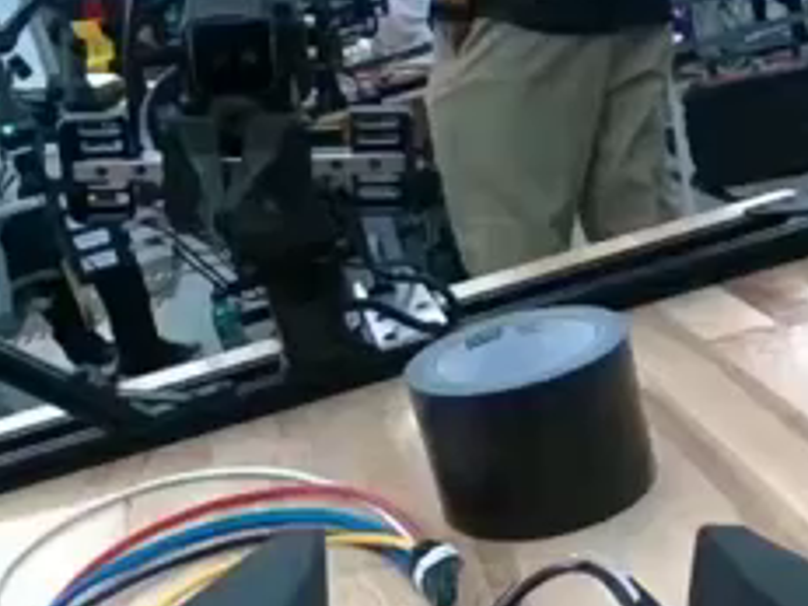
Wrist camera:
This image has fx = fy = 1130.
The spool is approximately 9.8 cm in width.
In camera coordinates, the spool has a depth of 47.9 cm.
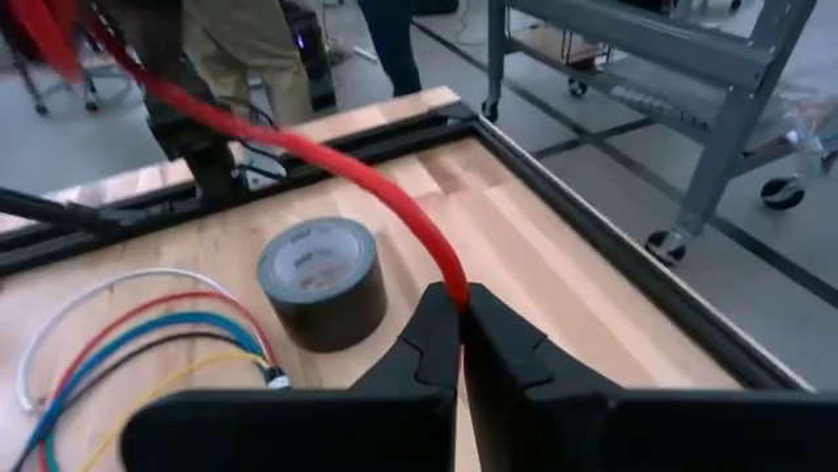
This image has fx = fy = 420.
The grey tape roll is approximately 9.6 cm in width.
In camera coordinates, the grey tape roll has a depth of 40.6 cm.
